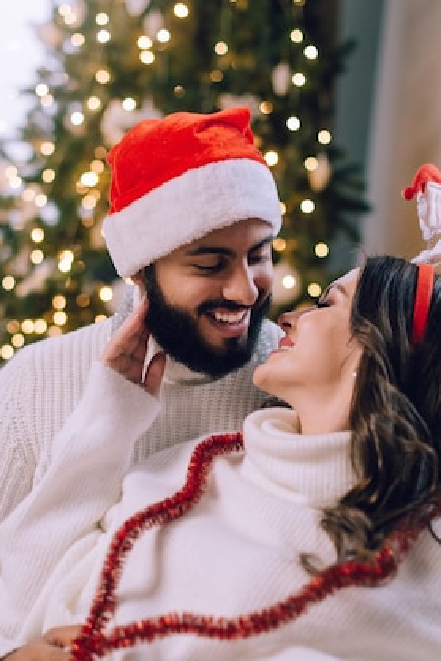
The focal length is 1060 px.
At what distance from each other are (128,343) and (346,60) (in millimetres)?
2470

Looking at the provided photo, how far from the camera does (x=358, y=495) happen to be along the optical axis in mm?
1312

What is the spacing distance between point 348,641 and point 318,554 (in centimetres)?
12

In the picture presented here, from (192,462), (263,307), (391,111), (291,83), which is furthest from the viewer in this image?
(391,111)

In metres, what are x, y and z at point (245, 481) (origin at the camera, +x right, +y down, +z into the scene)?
(0.03, 0.21, 1.44)

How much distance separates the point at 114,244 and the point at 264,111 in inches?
52.6

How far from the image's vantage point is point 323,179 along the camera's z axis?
3068 millimetres

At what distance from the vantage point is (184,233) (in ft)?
5.75

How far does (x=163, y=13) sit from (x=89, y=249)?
0.73 m

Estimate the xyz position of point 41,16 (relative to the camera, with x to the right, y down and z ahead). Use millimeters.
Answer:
(-696, -1222, 4174)

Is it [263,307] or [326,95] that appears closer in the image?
[263,307]

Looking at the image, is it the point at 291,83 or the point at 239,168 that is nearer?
the point at 239,168

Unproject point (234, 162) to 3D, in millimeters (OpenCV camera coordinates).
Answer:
(24, -283, 1794)

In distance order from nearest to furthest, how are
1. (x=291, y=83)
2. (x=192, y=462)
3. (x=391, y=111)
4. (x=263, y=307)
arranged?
(x=192, y=462)
(x=263, y=307)
(x=291, y=83)
(x=391, y=111)

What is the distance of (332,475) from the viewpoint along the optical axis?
4.43ft

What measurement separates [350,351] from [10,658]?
0.61 metres

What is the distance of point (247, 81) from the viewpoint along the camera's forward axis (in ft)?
10.2

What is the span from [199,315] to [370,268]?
32cm

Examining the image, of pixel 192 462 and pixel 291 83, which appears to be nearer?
pixel 192 462

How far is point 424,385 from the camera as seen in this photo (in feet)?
4.75

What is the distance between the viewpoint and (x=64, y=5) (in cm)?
343

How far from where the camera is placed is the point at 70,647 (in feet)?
4.27

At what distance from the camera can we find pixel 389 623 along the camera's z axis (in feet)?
3.95
